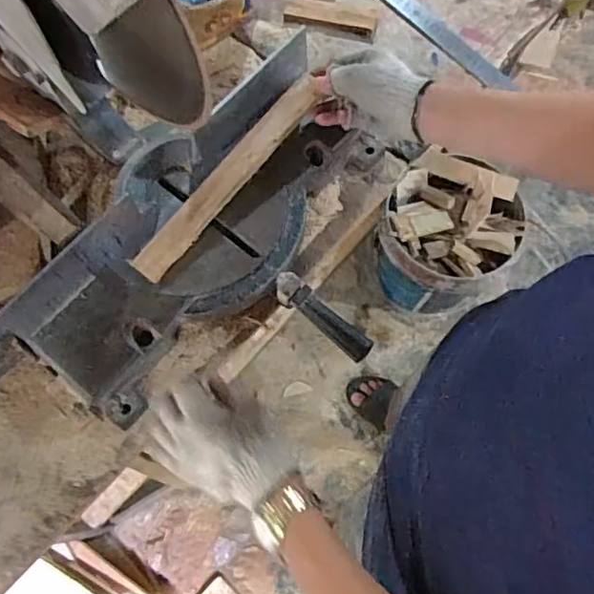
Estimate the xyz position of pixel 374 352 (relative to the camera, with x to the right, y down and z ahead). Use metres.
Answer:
(0.185, 0.133, 1.369)

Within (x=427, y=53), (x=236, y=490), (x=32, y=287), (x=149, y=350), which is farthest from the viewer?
(x=427, y=53)

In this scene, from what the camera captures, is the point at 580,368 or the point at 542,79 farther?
the point at 542,79

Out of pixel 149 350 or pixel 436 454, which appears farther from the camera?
pixel 149 350

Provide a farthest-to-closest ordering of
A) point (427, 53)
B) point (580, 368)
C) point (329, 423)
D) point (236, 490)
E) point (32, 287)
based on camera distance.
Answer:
point (329, 423) → point (427, 53) → point (32, 287) → point (236, 490) → point (580, 368)

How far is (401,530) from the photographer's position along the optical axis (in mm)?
464

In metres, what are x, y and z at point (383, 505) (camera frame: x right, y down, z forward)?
(0.077, 0.187, 0.516)

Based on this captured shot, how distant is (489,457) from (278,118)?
0.42 meters

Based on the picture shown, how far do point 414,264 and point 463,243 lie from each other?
0.11m

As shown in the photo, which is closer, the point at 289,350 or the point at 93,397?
the point at 93,397

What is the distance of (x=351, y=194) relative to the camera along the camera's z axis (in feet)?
2.28

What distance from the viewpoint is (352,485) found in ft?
4.21

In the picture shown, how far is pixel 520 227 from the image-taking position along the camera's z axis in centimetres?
113.8

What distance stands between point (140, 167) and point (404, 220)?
625mm

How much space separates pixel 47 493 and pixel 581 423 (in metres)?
0.51

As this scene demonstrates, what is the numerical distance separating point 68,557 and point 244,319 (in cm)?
71.8

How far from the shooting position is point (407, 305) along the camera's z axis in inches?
54.43

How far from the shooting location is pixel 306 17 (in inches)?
29.91

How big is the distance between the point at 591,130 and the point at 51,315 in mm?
517

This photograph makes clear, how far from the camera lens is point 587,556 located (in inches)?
10.89

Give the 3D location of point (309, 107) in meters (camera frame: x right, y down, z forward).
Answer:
(0.014, -0.205, 0.627)

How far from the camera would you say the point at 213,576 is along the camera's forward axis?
1.21 m

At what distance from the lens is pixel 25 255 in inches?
24.21
